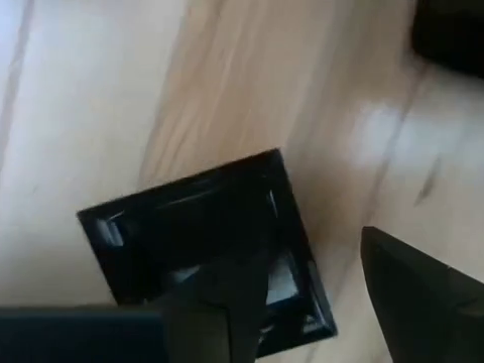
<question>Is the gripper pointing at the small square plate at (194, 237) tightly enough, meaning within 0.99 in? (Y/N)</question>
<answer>N</answer>
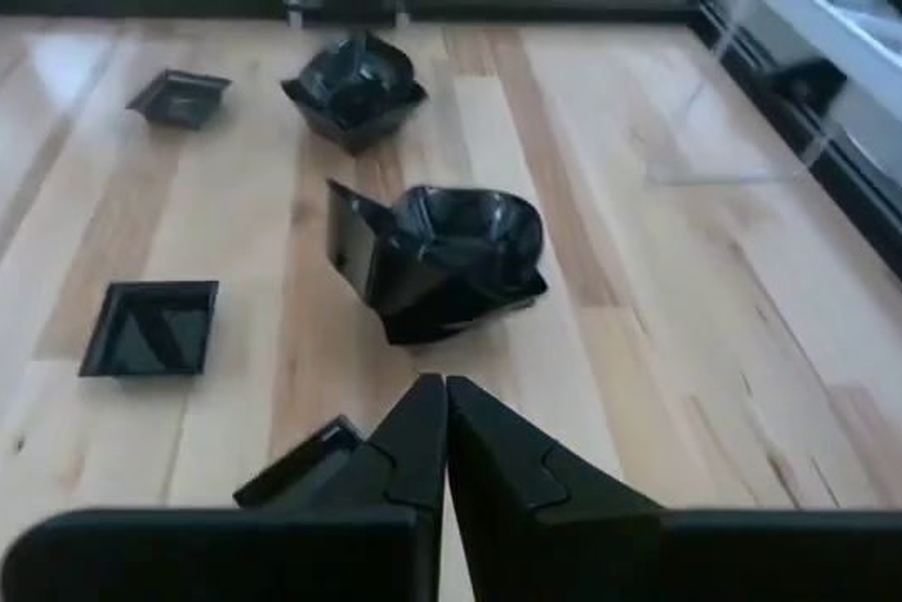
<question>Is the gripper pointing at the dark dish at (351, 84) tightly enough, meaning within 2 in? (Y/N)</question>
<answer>N</answer>
